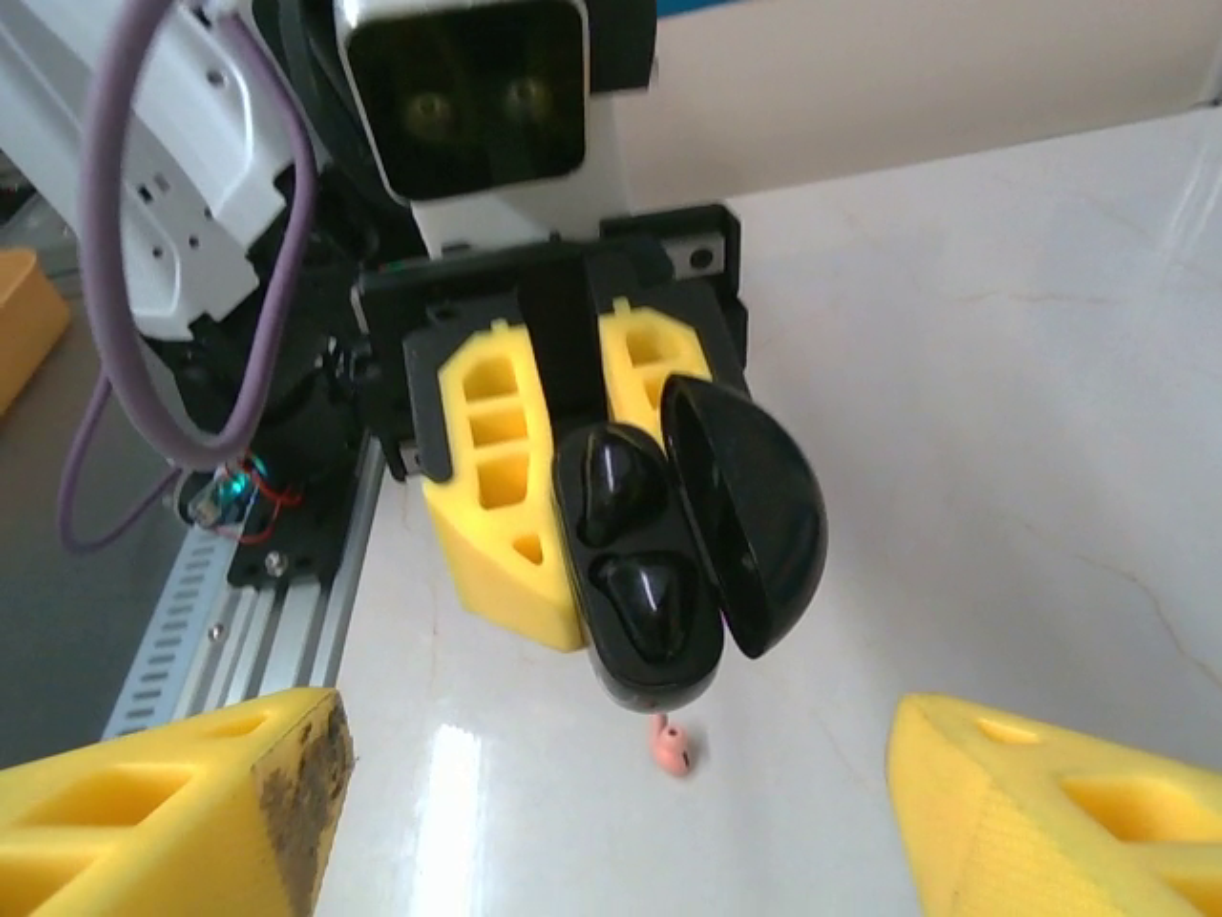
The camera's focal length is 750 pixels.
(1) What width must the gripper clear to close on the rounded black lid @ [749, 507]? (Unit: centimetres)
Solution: 2.0 centimetres
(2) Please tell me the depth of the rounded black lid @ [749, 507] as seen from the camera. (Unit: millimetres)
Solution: 108 millimetres
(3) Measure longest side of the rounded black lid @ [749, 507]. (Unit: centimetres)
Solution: 3.9 centimetres
